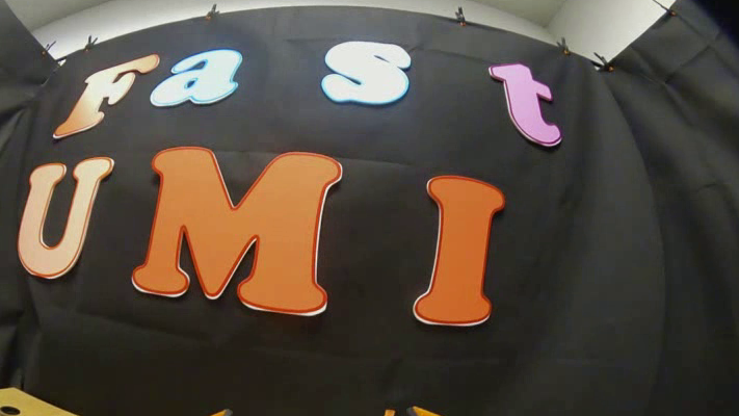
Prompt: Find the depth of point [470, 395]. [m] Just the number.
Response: 0.540

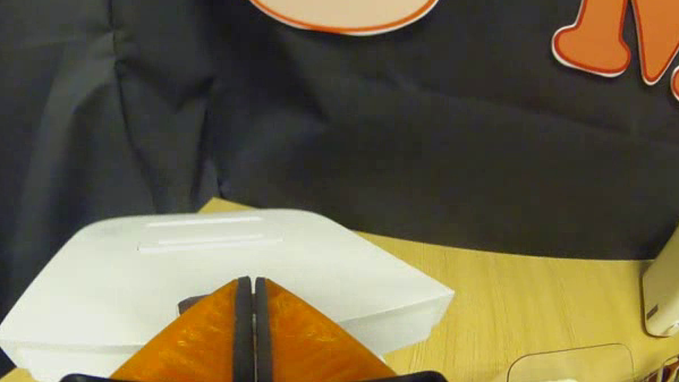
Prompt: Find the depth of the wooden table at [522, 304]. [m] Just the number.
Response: 0.510

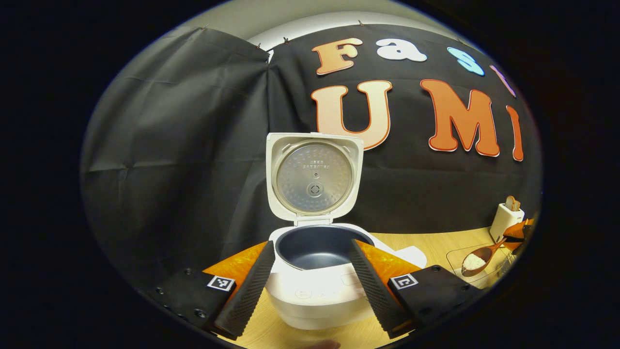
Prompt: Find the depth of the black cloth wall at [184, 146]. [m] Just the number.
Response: 0.416

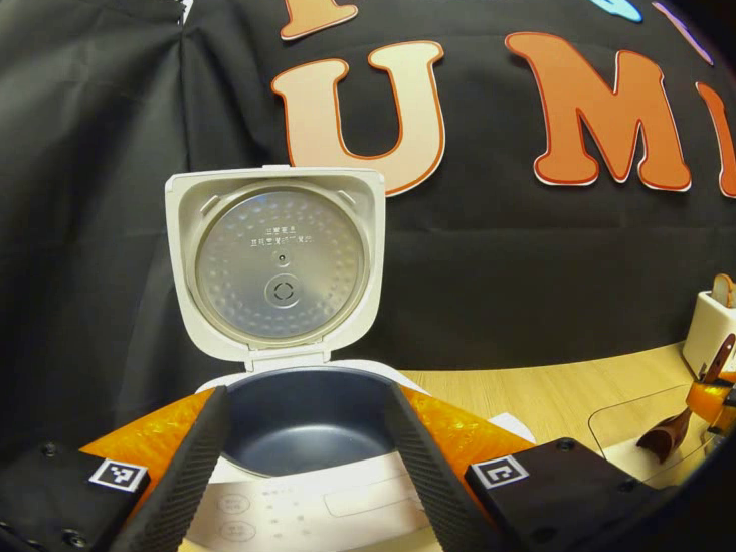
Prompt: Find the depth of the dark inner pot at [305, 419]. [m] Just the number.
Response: 0.355

